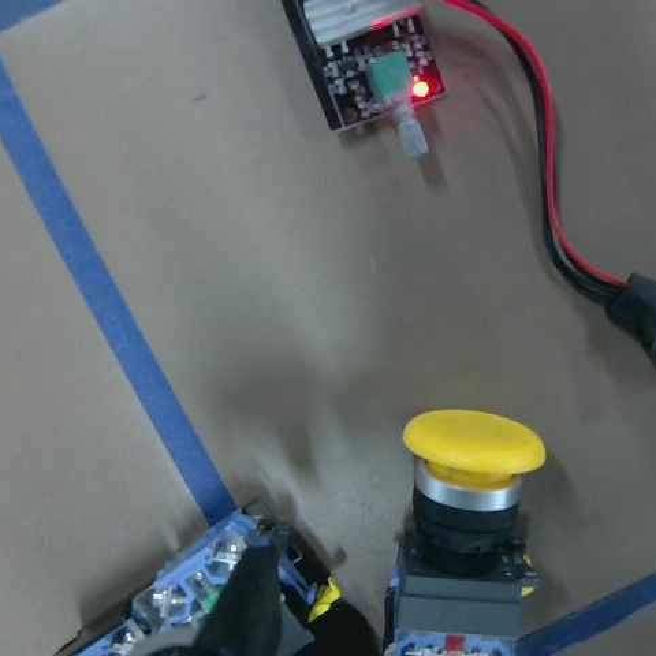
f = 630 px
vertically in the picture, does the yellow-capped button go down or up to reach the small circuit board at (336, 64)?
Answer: up
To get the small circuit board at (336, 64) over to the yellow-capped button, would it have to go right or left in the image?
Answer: right
